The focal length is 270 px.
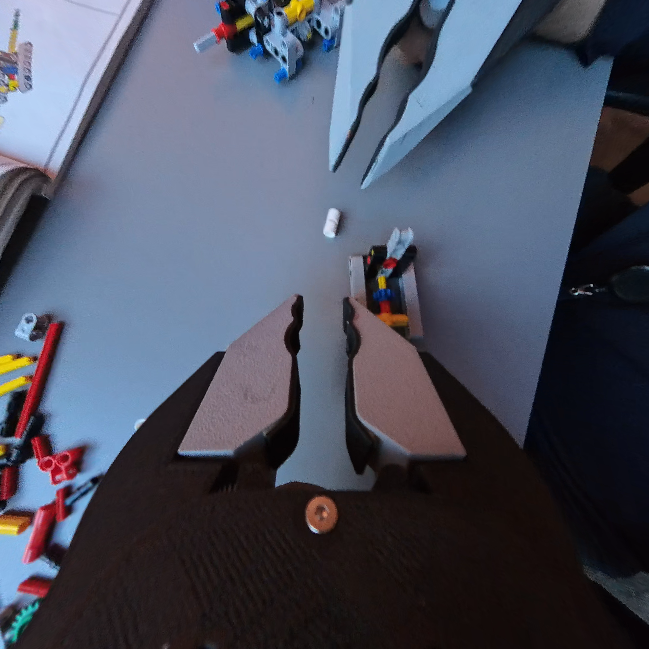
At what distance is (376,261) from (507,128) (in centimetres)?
16.2

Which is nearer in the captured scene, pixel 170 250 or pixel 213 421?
pixel 213 421

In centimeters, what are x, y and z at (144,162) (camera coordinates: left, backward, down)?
(11.9, -18.0, -10.7)

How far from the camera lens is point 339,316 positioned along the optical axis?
17.3cm

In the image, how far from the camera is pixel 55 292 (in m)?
0.16

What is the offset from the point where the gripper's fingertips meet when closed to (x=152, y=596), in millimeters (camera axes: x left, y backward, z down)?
(25, 111, 56)

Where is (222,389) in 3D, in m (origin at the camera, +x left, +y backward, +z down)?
(0.030, -0.080, 0.019)

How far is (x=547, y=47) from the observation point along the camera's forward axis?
21.9cm

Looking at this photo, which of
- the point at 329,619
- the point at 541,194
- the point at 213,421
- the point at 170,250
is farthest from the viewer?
the point at 541,194

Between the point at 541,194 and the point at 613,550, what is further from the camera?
the point at 613,550

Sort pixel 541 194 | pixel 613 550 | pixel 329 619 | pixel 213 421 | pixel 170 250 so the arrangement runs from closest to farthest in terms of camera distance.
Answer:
pixel 329 619
pixel 213 421
pixel 170 250
pixel 541 194
pixel 613 550

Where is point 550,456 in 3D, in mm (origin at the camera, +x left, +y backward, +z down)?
(-214, -257, 125)

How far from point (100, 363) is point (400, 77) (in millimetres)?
283

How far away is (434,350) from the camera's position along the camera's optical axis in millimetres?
173

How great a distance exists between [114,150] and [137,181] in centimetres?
2.7

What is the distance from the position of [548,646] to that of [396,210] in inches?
7.65

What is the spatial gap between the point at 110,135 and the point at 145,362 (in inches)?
6.08

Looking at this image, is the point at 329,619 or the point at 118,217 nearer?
the point at 329,619

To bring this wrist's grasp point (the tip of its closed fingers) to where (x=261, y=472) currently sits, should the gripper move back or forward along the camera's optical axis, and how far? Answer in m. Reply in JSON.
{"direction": "back", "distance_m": 0.093}

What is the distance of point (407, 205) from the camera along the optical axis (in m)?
0.19

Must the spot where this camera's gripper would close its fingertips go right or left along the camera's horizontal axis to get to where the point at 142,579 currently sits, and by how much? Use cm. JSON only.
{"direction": "left", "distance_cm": 2.8}

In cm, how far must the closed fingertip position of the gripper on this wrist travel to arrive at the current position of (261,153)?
11.6

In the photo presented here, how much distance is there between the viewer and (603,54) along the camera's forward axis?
8.47 inches

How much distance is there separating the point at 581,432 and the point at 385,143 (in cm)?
27.6

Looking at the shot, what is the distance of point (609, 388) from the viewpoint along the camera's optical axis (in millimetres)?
208

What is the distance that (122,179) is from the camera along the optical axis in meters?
0.18

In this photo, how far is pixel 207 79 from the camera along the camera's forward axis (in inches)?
7.59
